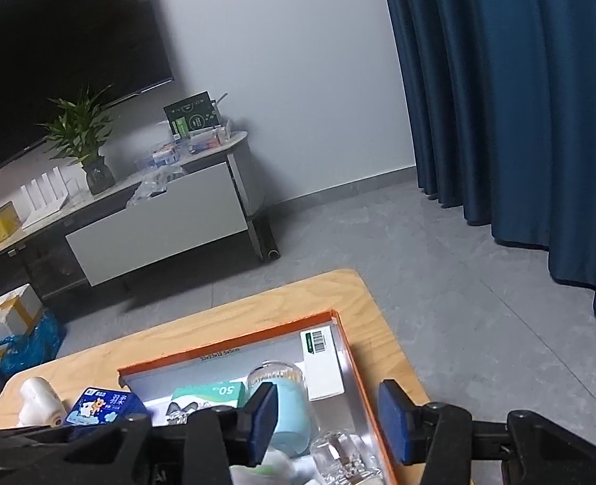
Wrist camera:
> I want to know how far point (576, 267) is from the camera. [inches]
32.7in
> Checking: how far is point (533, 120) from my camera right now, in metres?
0.871m
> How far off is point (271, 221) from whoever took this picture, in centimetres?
171.1cm
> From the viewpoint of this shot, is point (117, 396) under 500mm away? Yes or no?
yes
